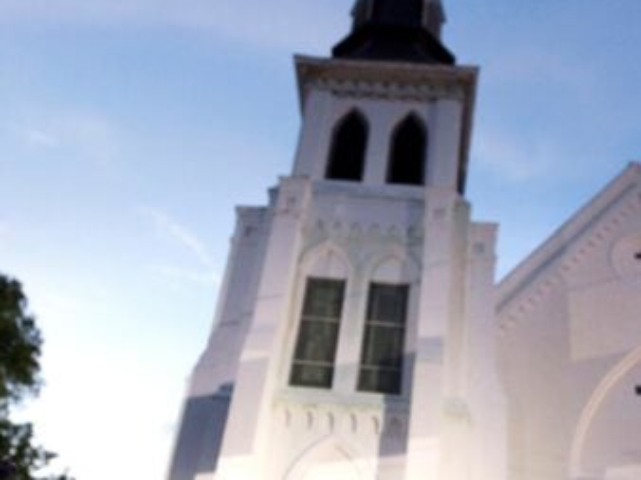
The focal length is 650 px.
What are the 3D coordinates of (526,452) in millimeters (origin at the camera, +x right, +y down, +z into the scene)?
(3741, 3827, 11008)

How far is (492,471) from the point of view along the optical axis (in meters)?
10.2

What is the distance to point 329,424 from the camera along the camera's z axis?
10872 millimetres

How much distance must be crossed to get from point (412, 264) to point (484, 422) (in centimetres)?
353

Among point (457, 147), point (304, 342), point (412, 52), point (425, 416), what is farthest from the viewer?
point (412, 52)

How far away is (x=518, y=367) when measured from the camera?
474 inches

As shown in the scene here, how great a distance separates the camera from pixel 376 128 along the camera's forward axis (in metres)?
15.6

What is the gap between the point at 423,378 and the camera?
35.1 ft

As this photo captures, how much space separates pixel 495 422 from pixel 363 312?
3.24 meters

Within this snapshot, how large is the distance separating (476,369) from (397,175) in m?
5.57

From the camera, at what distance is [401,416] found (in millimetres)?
10755

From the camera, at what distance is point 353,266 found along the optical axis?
42.5 ft

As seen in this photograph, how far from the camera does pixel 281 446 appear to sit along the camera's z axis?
1072 centimetres

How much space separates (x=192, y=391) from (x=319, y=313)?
8.91 feet

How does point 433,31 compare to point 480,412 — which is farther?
point 433,31

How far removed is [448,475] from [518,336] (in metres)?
3.70

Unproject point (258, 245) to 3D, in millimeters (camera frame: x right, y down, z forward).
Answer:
(-1177, 190, 13781)

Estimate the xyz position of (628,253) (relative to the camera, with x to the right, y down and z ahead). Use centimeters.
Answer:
(687, 27, 1388)

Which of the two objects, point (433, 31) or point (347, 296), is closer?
point (347, 296)

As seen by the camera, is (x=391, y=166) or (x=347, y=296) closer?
(x=347, y=296)

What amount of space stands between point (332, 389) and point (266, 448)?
154 centimetres

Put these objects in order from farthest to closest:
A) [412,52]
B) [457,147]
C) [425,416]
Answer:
1. [412,52]
2. [457,147]
3. [425,416]

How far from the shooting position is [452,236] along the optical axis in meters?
12.9
